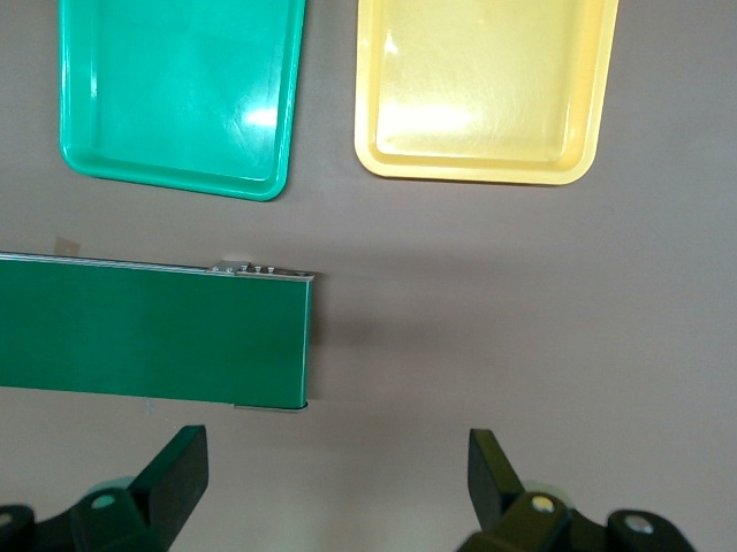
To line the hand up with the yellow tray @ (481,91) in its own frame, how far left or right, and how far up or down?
right 0.138 m, then up 0.228 m
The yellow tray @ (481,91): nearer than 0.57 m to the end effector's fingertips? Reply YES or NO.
YES
